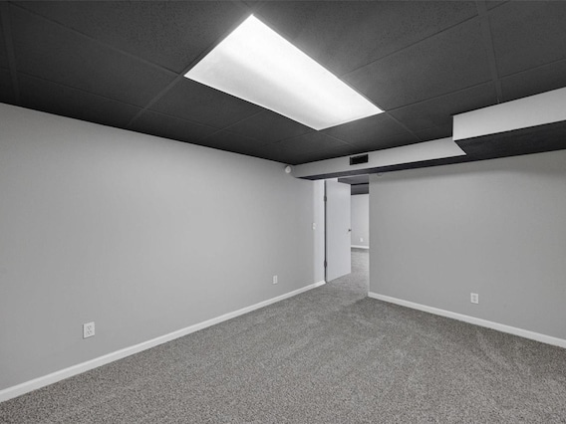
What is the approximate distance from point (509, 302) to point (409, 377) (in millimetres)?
1798

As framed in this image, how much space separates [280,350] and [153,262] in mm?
1655

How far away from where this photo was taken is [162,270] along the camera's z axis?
9.18 ft

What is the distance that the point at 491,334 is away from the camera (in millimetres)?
2804

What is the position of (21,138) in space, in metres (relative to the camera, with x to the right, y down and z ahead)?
(-2.09, -0.58, 2.01)

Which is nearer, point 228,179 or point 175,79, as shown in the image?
point 175,79

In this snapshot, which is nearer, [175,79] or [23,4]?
[23,4]

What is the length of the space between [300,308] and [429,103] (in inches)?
120

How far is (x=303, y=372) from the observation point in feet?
7.19

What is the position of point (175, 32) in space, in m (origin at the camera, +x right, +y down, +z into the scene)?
(-0.53, -0.89, 1.23)

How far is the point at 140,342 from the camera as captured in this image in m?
2.60

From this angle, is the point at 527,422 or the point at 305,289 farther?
the point at 305,289

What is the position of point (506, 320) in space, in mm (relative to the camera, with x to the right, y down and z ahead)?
(2645, 1290, 2874)

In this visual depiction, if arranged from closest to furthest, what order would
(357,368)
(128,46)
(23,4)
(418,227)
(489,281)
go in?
1. (23,4)
2. (128,46)
3. (357,368)
4. (489,281)
5. (418,227)

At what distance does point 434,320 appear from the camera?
3.20m

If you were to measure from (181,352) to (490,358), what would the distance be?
3041 millimetres

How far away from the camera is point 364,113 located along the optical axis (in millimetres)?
2304

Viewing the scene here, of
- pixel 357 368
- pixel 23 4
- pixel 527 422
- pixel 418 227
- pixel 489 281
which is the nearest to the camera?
pixel 23 4

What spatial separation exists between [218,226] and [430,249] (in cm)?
301

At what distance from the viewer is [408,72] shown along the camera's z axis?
1.58 metres

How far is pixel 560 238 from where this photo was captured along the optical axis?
2.56m

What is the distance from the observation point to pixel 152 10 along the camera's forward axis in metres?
1.10

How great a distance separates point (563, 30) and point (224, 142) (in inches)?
110
